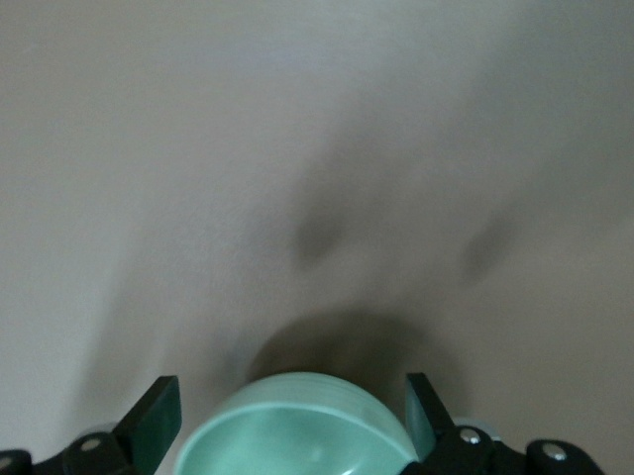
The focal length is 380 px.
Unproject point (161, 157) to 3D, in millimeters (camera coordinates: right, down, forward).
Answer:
(-84, -43, 203)

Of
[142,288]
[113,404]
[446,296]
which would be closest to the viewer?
[446,296]

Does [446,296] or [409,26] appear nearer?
[409,26]

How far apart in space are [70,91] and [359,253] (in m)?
0.173

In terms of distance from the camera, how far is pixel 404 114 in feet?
0.598

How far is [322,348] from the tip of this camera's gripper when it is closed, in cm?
5.9

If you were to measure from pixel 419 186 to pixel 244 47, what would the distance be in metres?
0.108

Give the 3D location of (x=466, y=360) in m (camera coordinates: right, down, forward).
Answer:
(0.082, 0.069, 0.215)

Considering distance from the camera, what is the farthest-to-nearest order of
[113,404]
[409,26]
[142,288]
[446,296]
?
1. [113,404]
2. [142,288]
3. [446,296]
4. [409,26]

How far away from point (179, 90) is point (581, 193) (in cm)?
20.3

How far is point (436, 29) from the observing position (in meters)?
0.170

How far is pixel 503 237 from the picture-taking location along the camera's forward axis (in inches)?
7.61

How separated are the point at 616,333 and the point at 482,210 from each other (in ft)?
0.322

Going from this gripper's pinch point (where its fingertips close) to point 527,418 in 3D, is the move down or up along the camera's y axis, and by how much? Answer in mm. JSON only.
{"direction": "down", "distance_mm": 43}

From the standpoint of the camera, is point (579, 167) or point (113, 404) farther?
point (113, 404)

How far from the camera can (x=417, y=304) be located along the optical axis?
0.209 meters

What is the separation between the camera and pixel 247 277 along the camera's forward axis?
21.6cm

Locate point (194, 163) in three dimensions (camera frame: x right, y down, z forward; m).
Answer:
(-0.066, -0.040, 0.201)

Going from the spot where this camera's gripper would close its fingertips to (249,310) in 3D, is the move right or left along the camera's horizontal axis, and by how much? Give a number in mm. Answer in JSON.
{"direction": "left", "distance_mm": 30}

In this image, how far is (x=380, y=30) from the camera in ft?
0.568

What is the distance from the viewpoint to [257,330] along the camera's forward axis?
225 mm

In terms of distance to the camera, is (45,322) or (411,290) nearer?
(411,290)

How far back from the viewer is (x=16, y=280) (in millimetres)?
236

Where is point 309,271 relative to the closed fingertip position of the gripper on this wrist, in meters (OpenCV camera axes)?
(0.005, -0.042, 0.047)

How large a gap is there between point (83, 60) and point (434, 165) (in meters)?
0.185

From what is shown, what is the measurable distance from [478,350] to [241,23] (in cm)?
20.9

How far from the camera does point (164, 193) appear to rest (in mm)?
208
